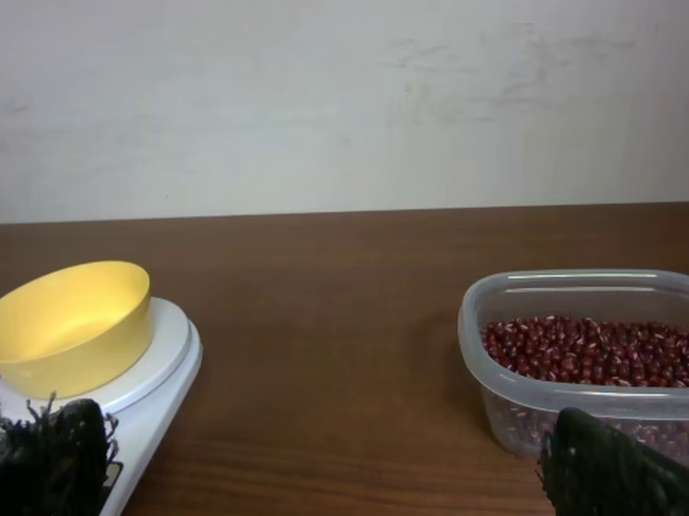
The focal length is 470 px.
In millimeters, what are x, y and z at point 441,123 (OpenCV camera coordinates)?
(116, -161, 562)

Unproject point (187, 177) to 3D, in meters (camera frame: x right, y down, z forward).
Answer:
(-0.219, -0.113, 0.641)

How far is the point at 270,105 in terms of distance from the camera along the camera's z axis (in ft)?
1.90

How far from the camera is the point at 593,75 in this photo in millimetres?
515

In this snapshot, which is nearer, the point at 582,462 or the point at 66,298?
the point at 582,462

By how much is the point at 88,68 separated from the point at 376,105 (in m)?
0.37

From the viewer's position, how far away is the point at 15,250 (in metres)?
0.63

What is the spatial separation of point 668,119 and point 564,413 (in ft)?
1.87

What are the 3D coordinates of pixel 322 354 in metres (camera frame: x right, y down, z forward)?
(-0.018, 0.079, 0.381)

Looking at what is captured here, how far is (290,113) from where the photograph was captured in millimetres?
579

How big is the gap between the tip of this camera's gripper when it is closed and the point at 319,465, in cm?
21.7

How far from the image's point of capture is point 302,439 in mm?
308

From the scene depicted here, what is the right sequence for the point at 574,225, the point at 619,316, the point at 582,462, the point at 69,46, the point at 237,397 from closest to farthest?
1. the point at 582,462
2. the point at 619,316
3. the point at 237,397
4. the point at 574,225
5. the point at 69,46

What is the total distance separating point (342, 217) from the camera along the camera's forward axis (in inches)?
24.31

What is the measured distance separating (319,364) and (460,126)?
34.6 cm

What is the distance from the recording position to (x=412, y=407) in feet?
1.06

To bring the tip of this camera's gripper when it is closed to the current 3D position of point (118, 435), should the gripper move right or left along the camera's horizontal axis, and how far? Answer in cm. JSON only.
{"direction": "left", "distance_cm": 14.2}

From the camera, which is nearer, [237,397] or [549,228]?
[237,397]

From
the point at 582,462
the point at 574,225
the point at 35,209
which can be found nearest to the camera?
the point at 582,462

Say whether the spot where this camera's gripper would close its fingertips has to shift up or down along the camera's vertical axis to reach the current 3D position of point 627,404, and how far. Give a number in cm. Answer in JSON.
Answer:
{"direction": "down", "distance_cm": 3.5}

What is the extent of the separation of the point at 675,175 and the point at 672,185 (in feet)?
0.04

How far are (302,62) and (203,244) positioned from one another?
0.831 feet

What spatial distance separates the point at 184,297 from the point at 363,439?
26.1 centimetres

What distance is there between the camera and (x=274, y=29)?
1.753 ft

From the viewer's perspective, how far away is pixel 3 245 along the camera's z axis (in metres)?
0.64

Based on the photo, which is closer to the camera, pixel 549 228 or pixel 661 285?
pixel 661 285

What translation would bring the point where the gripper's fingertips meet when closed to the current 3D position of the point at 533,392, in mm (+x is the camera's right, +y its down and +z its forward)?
(96, 32, 137)
